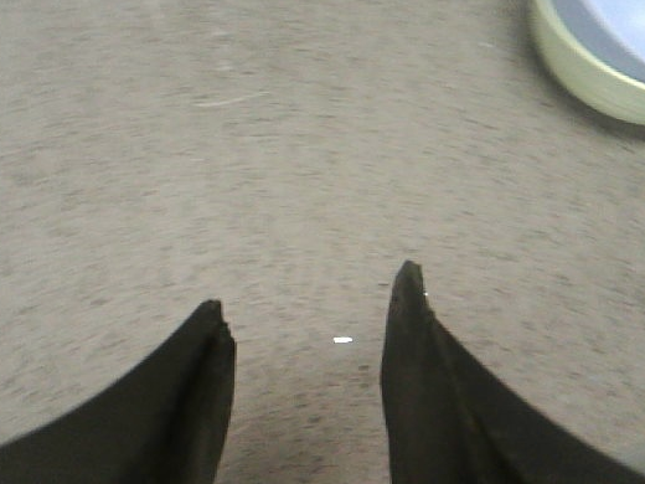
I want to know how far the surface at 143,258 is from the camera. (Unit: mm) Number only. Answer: 301
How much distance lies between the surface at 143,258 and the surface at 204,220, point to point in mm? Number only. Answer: 35
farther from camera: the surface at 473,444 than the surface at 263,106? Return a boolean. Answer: False
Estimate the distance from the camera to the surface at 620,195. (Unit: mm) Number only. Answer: 323
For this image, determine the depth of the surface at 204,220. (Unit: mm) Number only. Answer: 311
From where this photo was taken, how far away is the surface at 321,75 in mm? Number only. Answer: 350
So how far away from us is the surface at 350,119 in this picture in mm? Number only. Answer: 338
